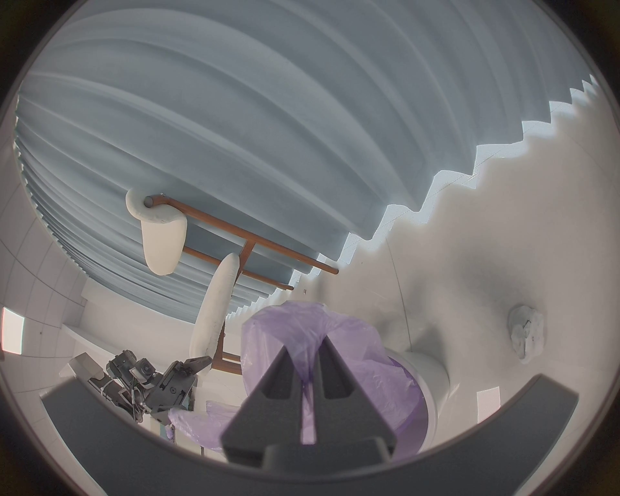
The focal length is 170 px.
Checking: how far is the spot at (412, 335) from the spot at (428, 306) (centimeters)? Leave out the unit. 9.1
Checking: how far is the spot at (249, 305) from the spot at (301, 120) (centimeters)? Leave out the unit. 134.2
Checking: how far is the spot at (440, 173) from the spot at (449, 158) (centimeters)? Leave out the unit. 9.0
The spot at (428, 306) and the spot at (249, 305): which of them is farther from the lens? spot at (249, 305)
